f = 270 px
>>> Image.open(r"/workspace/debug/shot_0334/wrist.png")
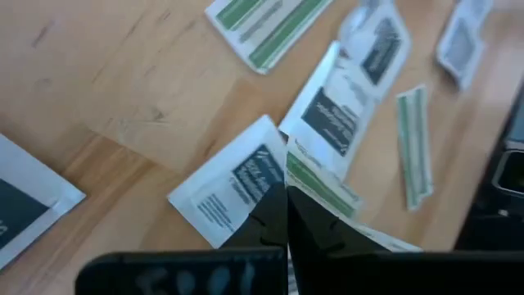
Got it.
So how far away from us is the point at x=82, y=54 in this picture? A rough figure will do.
About 8 centimeters
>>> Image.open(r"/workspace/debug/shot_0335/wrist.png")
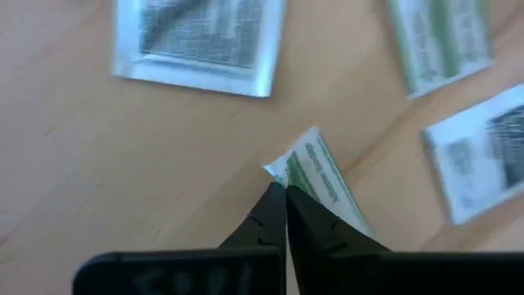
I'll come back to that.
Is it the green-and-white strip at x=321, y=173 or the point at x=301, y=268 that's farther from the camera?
The green-and-white strip at x=321, y=173
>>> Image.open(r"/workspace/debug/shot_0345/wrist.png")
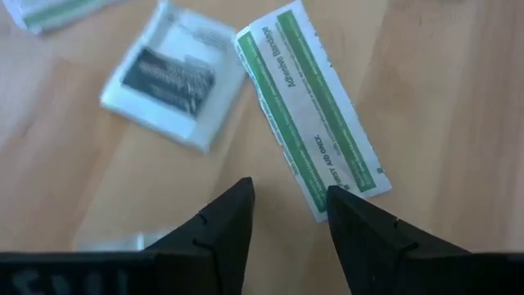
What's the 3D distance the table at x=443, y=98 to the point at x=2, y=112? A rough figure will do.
About 19 centimeters
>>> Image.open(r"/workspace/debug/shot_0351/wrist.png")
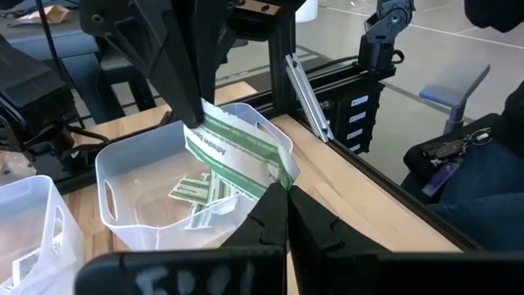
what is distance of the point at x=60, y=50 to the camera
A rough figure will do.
About 57 centimeters
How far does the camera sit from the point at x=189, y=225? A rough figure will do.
About 26 centimeters
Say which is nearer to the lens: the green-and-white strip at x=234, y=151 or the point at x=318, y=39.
The green-and-white strip at x=234, y=151
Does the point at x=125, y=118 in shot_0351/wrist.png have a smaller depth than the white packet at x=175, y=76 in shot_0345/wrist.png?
Nope
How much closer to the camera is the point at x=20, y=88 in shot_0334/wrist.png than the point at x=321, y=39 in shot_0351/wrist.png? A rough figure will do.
309 centimeters
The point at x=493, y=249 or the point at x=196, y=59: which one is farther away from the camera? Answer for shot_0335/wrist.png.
The point at x=493, y=249
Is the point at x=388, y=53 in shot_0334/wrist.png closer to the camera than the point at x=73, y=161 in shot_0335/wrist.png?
Nope
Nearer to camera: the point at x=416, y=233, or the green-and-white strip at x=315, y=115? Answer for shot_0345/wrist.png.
The point at x=416, y=233
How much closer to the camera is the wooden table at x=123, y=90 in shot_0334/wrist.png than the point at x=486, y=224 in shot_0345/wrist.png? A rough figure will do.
2 centimeters
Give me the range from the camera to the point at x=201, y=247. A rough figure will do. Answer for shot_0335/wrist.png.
About 11 centimeters
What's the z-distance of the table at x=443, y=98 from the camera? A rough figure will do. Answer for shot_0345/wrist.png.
About 12 centimeters
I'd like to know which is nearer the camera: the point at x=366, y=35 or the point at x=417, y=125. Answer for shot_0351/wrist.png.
The point at x=366, y=35
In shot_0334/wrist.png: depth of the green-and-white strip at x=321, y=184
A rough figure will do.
About 15 centimeters
